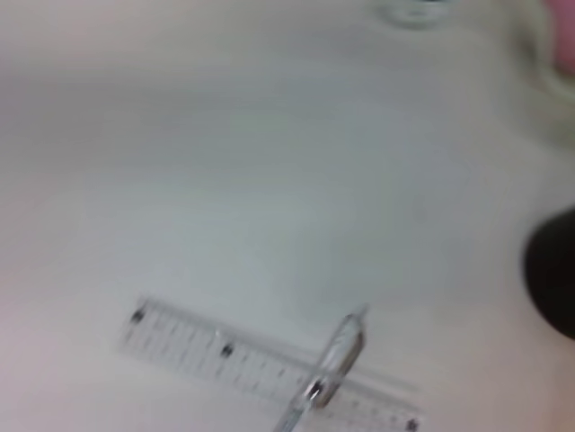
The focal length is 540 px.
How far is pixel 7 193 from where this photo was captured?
293 mm

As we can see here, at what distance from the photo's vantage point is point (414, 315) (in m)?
0.31

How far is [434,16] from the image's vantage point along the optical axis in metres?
0.38

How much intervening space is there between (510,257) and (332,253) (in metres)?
0.11

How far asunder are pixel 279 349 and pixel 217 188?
0.317 ft

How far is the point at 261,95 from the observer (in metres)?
0.34

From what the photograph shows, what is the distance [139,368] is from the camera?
0.28 metres

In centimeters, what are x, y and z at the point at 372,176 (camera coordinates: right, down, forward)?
(4.8, -2.5, 33.0)

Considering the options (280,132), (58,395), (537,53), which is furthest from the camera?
(537,53)

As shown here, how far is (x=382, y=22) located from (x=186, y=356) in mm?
248

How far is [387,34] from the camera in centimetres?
36.5

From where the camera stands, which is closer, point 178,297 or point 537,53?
point 178,297

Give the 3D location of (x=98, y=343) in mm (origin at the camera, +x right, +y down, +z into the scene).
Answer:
(-98, 64, 277)

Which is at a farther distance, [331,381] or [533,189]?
[533,189]

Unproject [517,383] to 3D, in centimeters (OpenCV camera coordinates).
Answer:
(12.4, 9.2, 30.5)

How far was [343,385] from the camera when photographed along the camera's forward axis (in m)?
0.29

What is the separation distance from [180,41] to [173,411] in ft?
0.71

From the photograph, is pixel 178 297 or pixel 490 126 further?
pixel 490 126

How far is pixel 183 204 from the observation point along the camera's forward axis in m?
0.31

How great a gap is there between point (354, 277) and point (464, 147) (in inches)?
4.50

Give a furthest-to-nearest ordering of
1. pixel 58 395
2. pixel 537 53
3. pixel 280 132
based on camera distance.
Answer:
1. pixel 537 53
2. pixel 280 132
3. pixel 58 395

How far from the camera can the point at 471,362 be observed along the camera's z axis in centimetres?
30.4

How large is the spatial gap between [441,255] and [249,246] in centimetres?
11.3
